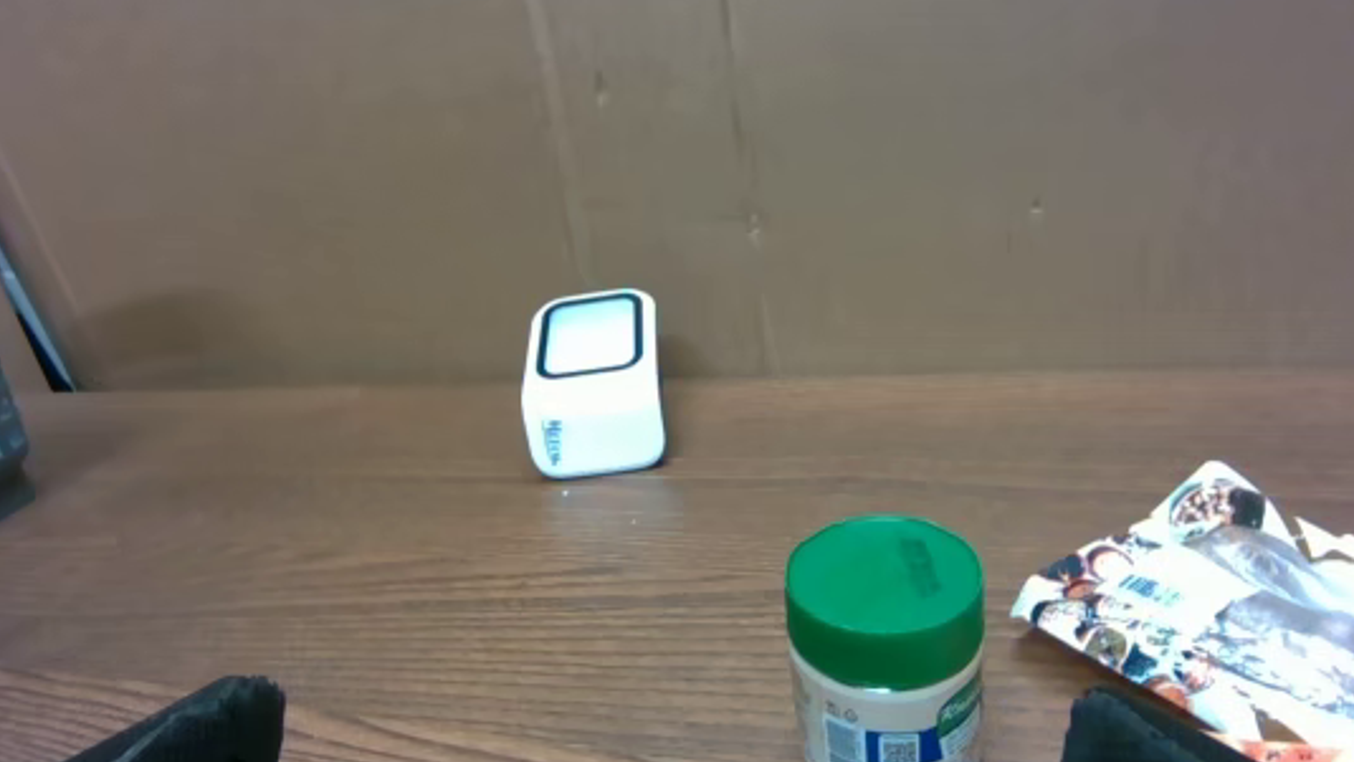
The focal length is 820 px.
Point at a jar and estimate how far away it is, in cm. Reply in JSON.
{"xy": [881, 575], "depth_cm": 27.4}
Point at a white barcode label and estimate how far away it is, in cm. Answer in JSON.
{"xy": [844, 740], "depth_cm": 27.3}
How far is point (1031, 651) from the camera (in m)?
0.346
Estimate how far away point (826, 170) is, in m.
0.575
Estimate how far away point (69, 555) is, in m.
0.555
